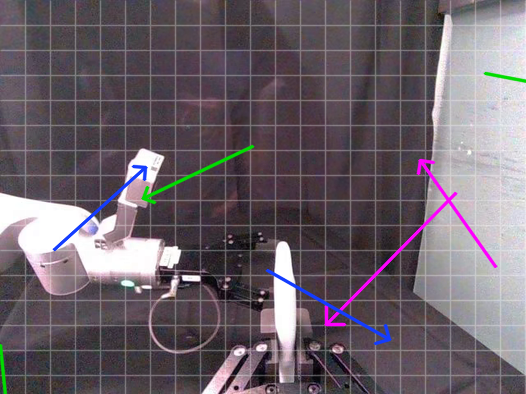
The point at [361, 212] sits 88.8 cm from the camera.
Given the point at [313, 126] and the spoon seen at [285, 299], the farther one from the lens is the point at [313, 126].
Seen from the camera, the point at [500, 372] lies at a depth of 37.1 cm.
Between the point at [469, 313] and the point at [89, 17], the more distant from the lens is the point at [469, 313].
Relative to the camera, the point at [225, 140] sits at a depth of 80.1 cm.
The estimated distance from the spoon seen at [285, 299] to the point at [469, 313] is 82.2 cm.
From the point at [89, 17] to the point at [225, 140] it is 37.8 cm.
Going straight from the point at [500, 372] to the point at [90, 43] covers 87.7 cm.
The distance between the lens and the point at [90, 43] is 67.2 cm.
